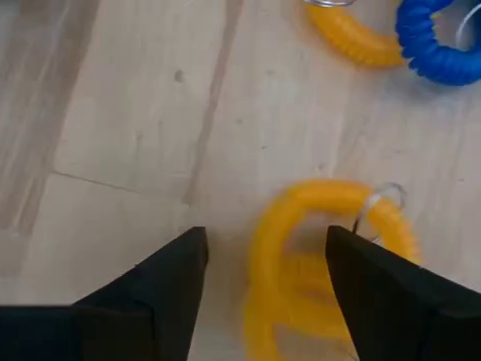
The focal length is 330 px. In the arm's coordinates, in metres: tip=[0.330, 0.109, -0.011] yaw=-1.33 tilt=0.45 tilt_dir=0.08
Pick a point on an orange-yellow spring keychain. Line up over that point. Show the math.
Orange-yellow spring keychain: at (286, 273)
Going straight down, the gripper lands at: (262, 238)
Offset right in the image ≈ 0.007 m
Offset up in the image ≈ -0.011 m
Image right, in the arm's axes = (cos(yaw), sin(yaw)) = (cos(-1.33), sin(-1.33)) = (0.238, -0.971)
Image up, in the arm's axes = (-sin(yaw), cos(yaw)) = (0.971, 0.238)
Move = offset right · image right + offset up · image up = 0.007 · (0.238, -0.971) + (-0.011) · (0.971, 0.238) = (-0.009, -0.009) m
Target = tip + move = (0.330, 0.109) + (-0.009, -0.009) = (0.321, 0.100) m
Distance to move = √((-0.009)² + (-0.009)²) = 0.013 m
Lined up to begin with (within 0.02 m)? 0.013 < 0.02, so yes
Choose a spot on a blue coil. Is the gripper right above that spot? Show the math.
Blue coil: at (455, 67)
Going straight down, the gripper lands at: (262, 238)
Offset right in the image ≈ 0.062 m
Offset up in the image ≈ 0.056 m
Image right, in the arm's axes = (cos(yaw), sin(yaw)) = (cos(-1.33), sin(-1.33)) = (0.238, -0.971)
Image up, in the arm's axes = (-sin(yaw), cos(yaw)) = (0.971, 0.238)
Move = offset right · image right + offset up · image up = 0.062 · (0.238, -0.971) + 0.056 · (0.971, 0.238) = (0.069, -0.047) m
Target = tip + move = (0.330, 0.109) + (0.069, -0.047) = (0.399, 0.062) m
Distance to move = √(0.069² + (-0.047)²) = 0.083 m
Lined up (within 0.02 m)? 0.083 ≥ 0.02, so no
